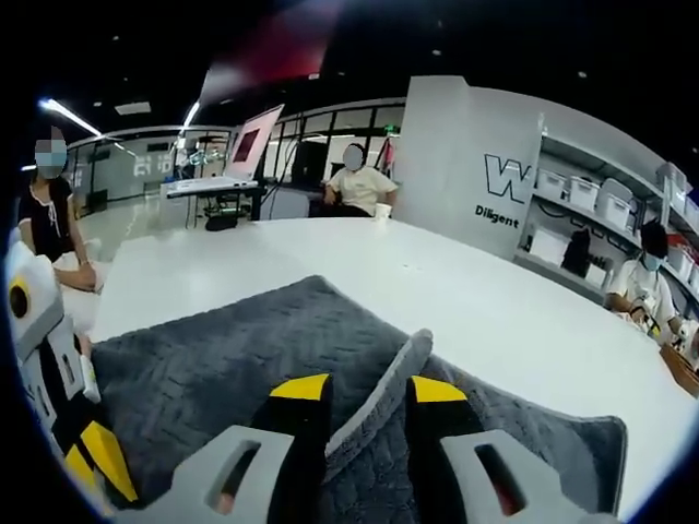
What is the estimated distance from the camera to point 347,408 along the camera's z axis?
0.154m

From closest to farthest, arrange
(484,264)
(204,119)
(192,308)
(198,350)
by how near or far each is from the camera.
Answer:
1. (198,350)
2. (192,308)
3. (484,264)
4. (204,119)

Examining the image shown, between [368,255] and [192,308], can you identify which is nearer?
[192,308]

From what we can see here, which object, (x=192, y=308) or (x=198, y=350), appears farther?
(x=192, y=308)

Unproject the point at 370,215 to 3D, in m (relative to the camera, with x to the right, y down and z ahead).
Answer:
(0.075, -0.534, 2.124)

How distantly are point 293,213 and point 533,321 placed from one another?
227.1 centimetres

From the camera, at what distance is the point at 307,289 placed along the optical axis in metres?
0.309

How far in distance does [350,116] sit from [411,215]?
2.551m

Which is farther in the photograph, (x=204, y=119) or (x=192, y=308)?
(x=204, y=119)

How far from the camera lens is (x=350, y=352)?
0.219 meters

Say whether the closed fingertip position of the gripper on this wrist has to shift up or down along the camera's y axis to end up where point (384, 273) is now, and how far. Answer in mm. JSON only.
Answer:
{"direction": "up", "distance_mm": 53}

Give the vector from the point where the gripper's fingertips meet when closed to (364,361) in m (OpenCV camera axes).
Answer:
(-0.010, 0.029, 0.079)

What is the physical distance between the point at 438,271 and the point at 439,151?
2.336m

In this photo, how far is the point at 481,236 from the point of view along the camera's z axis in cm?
234.8

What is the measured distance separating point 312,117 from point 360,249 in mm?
4975

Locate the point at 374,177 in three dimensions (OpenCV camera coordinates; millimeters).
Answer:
(103, -873, 1991)

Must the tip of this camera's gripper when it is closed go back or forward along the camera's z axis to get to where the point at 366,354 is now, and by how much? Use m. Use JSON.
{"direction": "forward", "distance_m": 0.090}

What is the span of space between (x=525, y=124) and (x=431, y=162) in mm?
1271

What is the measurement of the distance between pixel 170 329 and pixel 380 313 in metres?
0.265

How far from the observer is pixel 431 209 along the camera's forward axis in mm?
2527

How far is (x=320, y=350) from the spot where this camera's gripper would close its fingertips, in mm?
102

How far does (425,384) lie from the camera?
0.092 metres

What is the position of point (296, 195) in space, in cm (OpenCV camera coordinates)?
(-67.1, -77.5, 217.9)

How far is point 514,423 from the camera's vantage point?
5.74 inches

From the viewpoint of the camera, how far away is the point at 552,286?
2.111ft

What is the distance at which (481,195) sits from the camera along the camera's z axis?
2.237 m

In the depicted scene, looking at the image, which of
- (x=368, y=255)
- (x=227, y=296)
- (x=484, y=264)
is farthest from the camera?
(x=484, y=264)
